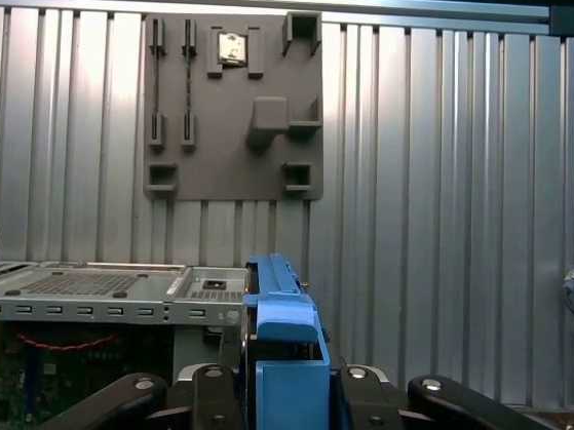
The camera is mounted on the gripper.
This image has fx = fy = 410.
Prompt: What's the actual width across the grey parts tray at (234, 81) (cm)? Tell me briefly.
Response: 19.8 cm, roughly.

